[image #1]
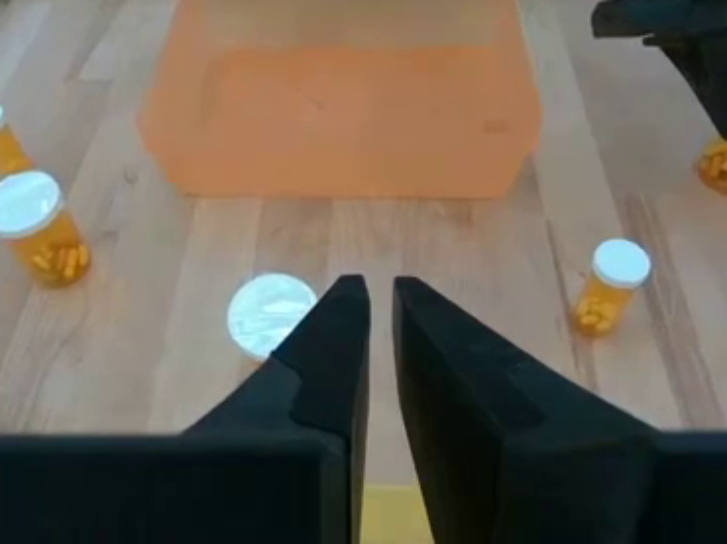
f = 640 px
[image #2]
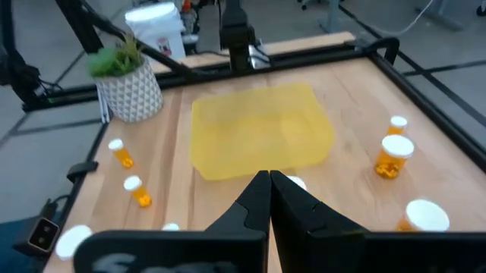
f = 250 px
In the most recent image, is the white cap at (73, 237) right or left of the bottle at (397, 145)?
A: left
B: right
A
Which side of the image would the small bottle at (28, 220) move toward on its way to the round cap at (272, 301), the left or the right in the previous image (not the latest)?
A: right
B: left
A
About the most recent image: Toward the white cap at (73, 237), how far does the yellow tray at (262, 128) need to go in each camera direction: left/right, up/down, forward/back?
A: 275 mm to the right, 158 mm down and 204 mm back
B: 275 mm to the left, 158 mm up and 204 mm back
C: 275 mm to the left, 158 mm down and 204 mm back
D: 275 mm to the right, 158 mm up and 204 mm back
C
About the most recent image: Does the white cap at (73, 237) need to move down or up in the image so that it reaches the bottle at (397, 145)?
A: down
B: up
B
